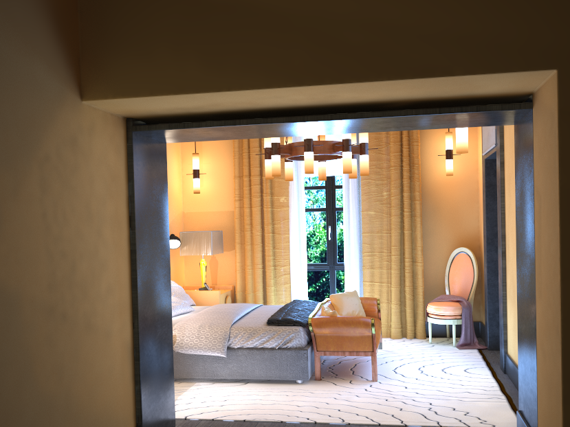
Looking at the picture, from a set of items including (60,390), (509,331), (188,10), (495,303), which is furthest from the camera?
(495,303)

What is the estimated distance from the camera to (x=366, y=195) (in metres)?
7.73

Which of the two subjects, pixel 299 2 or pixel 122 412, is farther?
pixel 122 412

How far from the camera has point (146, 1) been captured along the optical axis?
3357 mm

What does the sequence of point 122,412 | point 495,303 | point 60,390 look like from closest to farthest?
point 60,390, point 122,412, point 495,303

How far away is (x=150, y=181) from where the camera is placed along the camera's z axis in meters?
4.20

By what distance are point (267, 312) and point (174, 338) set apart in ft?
3.70

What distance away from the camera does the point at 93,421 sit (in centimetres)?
339

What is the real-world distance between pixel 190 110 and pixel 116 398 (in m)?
1.81

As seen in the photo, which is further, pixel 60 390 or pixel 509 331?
pixel 509 331

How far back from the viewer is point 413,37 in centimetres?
309

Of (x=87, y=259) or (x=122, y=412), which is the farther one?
(x=122, y=412)

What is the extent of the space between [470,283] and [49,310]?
5.51m

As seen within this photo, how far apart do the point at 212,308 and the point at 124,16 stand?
372cm

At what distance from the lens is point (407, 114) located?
363 centimetres

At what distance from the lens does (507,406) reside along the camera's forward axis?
15.5 ft

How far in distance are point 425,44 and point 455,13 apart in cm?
20

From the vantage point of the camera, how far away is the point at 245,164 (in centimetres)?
797

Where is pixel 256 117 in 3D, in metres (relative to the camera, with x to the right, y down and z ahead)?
(-0.18, -0.63, 4.04)

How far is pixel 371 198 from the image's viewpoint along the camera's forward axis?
7.72 meters

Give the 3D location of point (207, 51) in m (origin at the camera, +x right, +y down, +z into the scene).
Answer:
(-0.41, -0.86, 3.29)

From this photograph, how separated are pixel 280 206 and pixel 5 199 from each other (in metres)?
5.35

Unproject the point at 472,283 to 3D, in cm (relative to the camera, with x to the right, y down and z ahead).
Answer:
(227, 84, 732)
